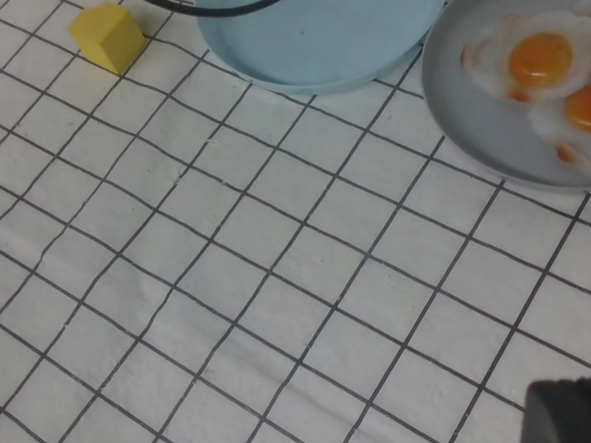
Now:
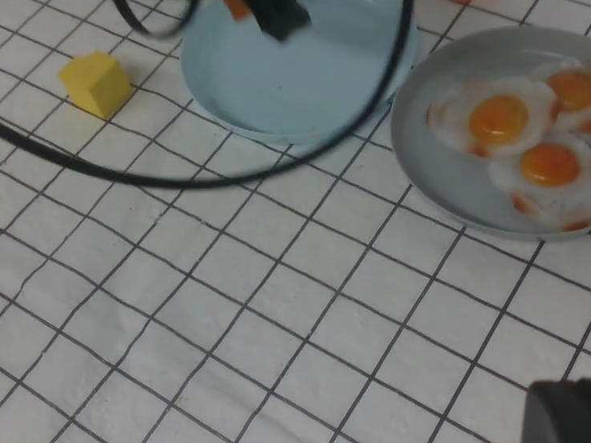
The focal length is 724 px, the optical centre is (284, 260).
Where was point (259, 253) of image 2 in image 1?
[283, 214]
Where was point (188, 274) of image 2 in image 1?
[210, 239]
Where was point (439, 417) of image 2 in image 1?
[476, 386]
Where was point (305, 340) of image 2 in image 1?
[333, 307]
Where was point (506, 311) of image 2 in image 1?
[549, 271]
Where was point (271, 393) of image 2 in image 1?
[299, 363]
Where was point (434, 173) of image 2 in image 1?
[470, 122]
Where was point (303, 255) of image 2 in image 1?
[330, 216]
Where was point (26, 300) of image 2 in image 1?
[47, 270]
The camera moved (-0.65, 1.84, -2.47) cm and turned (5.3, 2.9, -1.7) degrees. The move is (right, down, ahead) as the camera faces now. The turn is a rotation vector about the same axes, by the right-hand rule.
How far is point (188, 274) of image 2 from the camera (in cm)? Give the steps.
In image 1: (210, 239)
Lens distortion: small
With the camera's turn undone = (210, 239) rotated by (-5.3, -2.9, 1.7) degrees = (172, 303)
Shift in y = 303 - 274 = 29 px
Pixels from centre = 303 - 260 = 43 px
Depth = (focal length · move down - pixels from centre · move ahead) / shift = (724 · 1.84 - 43 · (-2.47)) / 29 = (1332.16 - (-106.21)) / 29 = 1438.37 / 29 = 49.6 cm
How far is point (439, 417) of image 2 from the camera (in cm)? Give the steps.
In image 1: (476, 386)
Lens distortion: small
With the camera's turn undone = (476, 386) rotated by (-5.3, -2.9, 1.7) degrees = (436, 460)
Shift in y = 460 - 417 = 43 px
Pixels from centre = 460 - 260 = 200 px
Depth = (focal length · move down - pixels from centre · move ahead) / shift = (724 · 1.84 - 200 · (-2.47)) / 43 = (1332.16 - (-494)) / 43 = 1826.16 / 43 = 42.5 cm
